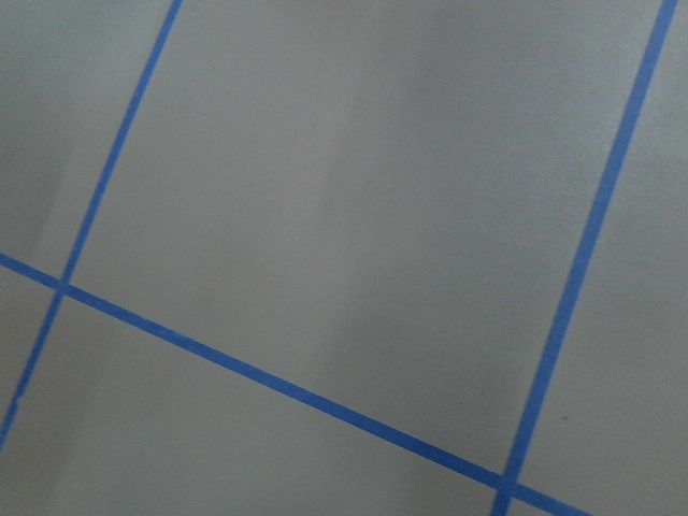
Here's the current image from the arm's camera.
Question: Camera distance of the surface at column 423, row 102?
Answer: 39.4 cm

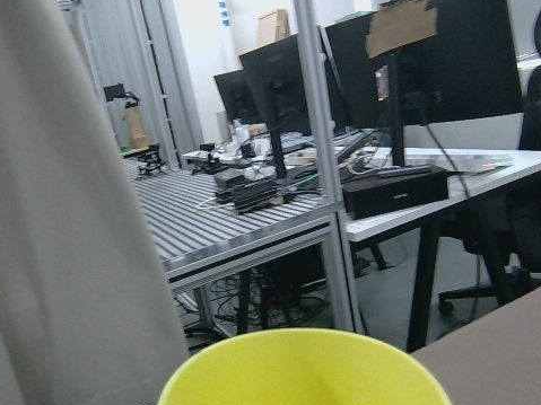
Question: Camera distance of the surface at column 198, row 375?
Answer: 14.4 cm

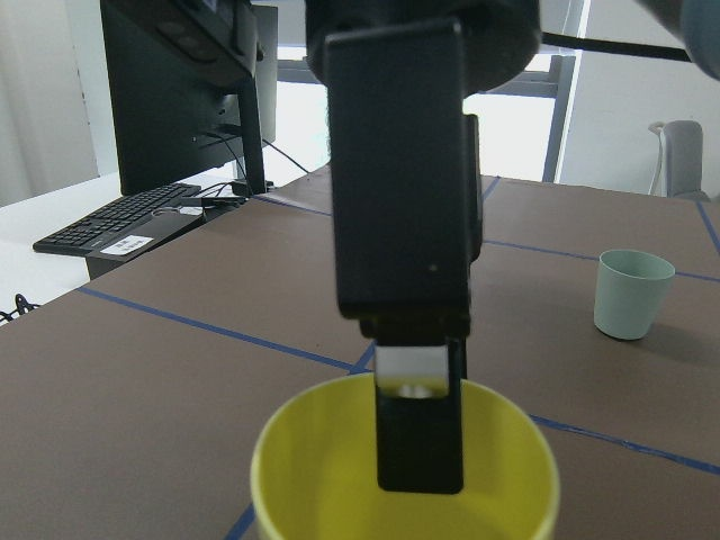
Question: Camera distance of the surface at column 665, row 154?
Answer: 175.7 cm

